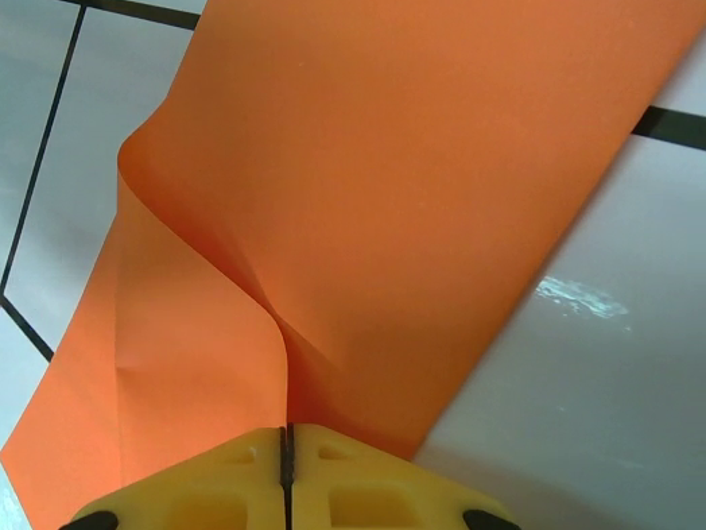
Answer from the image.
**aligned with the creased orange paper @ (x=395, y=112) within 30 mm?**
No.

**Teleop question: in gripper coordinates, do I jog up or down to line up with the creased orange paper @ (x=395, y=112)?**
Up.

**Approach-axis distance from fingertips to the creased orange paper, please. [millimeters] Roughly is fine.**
24 mm.

